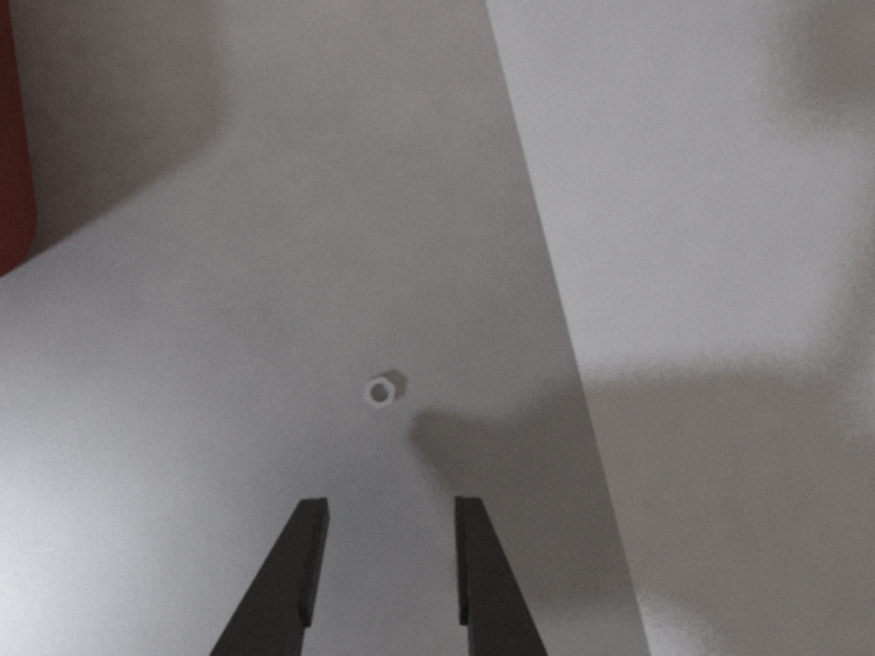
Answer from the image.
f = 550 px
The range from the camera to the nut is 7.2 inches.
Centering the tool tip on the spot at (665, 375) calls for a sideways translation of 3.9 inches to the right.
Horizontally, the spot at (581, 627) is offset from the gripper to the right.
